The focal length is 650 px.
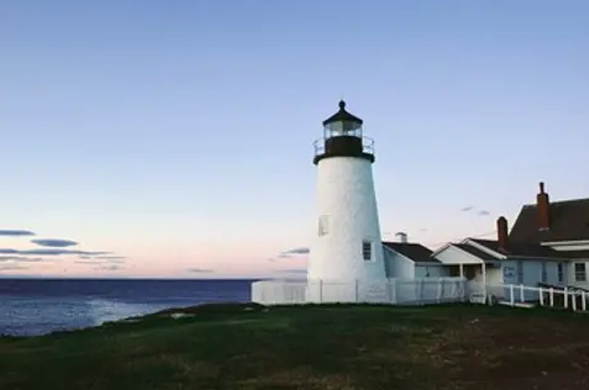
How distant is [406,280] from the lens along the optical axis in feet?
95.0

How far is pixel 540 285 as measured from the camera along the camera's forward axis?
107ft

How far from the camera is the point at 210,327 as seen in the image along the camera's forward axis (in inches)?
738

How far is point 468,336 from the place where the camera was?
17.0 m

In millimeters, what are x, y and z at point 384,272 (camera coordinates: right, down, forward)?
(4259, 3655, 30632)

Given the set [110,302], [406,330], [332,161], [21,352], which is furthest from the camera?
[110,302]

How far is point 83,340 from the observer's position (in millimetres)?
17461

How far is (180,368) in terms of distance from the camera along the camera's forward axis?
41.8 feet

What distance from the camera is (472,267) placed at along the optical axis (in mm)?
32582

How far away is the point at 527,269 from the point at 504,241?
1.81 m

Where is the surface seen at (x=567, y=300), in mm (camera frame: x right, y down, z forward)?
(11963, 4636, 28478)

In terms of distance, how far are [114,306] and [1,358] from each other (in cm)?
5333

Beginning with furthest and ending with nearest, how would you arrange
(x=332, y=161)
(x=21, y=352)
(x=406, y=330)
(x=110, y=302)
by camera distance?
(x=110, y=302)
(x=332, y=161)
(x=406, y=330)
(x=21, y=352)

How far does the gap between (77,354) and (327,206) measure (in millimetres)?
17335

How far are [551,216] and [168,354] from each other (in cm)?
3100

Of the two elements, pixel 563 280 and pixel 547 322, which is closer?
pixel 547 322

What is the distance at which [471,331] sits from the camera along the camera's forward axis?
58.5 ft

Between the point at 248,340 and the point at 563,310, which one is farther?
the point at 563,310

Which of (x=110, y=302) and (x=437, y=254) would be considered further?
(x=110, y=302)

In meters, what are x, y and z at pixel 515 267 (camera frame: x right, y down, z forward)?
(10.89, 3.57, 32.03)

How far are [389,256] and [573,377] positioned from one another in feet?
64.1

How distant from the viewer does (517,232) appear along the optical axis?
132ft

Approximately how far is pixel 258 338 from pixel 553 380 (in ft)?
23.1
